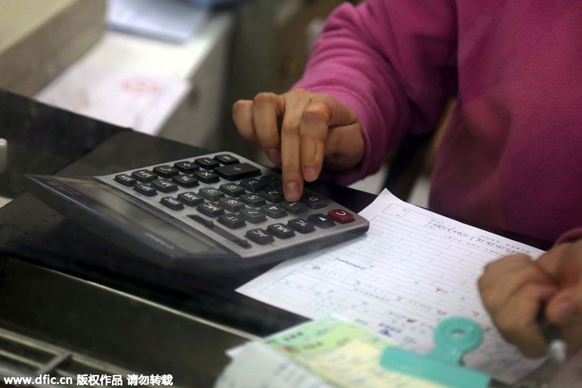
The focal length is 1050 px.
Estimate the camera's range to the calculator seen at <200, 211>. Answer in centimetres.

Measured from the camera, the calculator seen at <200, 211> is 63.5cm away.

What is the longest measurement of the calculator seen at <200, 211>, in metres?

The true length of the calculator seen at <200, 211>, not its pixel size, is 0.209m.

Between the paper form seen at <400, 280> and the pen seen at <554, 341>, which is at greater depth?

Of the pair the paper form seen at <400, 280> and the pen seen at <554, 341>, the one farther out is the paper form.

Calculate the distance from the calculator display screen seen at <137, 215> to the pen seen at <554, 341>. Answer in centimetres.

The distance separating the calculator display screen seen at <137, 215> and the pen seen at <554, 341> is roughly 24.8cm.

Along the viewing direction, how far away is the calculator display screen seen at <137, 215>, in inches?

The distance from the camera to the calculator display screen seen at <137, 215> is 24.4in.

